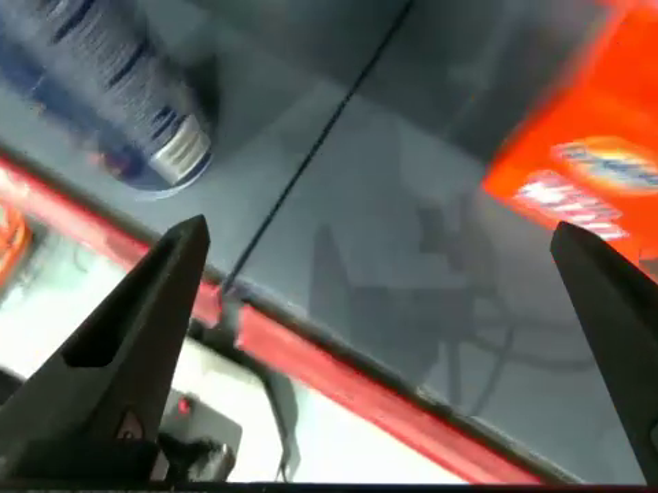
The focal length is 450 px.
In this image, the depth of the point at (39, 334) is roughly 47.2 inches.
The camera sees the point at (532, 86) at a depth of 10.3 inches.
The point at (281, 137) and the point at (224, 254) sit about 2.9 inches from each other.
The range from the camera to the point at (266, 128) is 10.2 inches.
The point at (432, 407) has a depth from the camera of 9.0 inches.
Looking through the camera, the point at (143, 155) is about 8.4 inches away.
